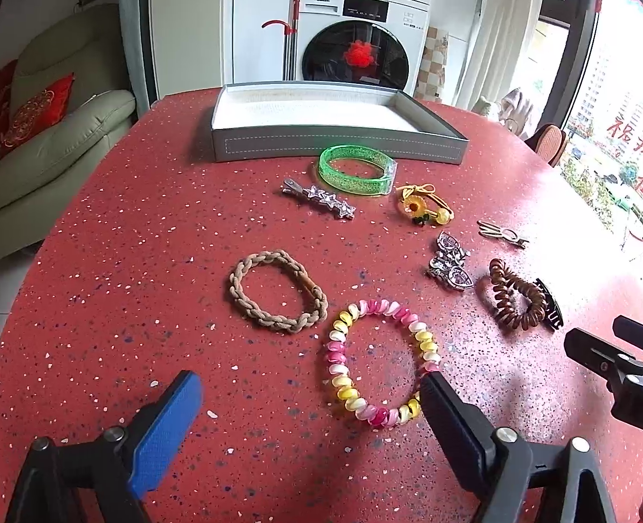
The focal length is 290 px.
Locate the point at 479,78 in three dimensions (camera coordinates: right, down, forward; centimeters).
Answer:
(73.4, -87.0, 102.2)

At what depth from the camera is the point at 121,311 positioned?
0.15 meters

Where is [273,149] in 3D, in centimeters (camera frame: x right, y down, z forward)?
(-4.6, -11.2, 27.5)

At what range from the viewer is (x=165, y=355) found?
0.447 feet

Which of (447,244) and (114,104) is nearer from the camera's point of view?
(447,244)

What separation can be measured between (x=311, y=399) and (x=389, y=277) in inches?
3.75

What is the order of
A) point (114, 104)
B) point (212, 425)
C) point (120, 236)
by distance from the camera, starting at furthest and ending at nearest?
point (114, 104), point (120, 236), point (212, 425)

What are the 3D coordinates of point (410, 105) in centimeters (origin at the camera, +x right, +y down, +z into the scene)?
(14.6, -26.0, 41.8)

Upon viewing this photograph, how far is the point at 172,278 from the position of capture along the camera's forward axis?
0.17 metres

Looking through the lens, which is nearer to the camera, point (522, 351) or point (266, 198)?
point (522, 351)

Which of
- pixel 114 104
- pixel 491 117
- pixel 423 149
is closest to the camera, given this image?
pixel 423 149

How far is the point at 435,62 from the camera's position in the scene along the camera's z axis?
1162 mm

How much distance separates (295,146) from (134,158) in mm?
198

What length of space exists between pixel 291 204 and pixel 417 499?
0.22m

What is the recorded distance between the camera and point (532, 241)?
0.25 m

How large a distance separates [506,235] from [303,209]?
191mm

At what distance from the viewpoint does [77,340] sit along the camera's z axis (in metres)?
0.13

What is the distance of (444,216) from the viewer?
0.750 ft

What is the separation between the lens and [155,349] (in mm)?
138

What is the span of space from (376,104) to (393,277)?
15.46 inches

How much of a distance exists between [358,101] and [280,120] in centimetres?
17.6

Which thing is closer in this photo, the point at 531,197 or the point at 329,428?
the point at 329,428

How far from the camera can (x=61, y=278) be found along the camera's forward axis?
16.2cm
